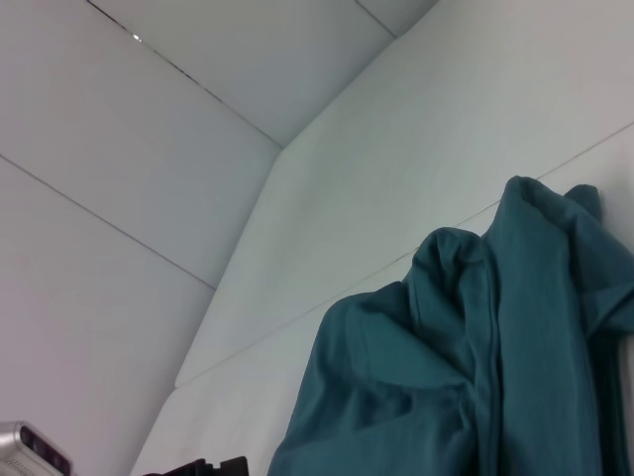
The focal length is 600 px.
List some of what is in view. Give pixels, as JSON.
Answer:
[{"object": "bunched shirt", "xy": [475, 377]}]

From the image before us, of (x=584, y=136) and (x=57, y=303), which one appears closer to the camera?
(x=584, y=136)

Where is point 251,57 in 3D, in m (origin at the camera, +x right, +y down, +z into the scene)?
(-0.137, -0.352, 1.152)

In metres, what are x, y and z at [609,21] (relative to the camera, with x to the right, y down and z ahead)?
(0.240, -0.184, 0.506)

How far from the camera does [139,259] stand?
3.476 feet

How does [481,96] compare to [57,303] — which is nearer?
[481,96]

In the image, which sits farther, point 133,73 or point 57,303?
point 133,73

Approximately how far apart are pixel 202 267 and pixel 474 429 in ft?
2.797

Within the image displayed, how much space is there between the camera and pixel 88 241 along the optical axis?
1.018 metres

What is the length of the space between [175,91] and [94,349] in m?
0.541

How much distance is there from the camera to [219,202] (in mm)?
1193

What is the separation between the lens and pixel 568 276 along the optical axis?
0.340 meters

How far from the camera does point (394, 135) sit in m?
0.789

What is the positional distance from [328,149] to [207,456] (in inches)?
21.96

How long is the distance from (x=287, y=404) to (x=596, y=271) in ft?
1.126

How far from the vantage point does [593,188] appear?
15.46 inches

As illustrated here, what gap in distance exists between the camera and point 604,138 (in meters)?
0.419

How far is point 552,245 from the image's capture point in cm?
35.8
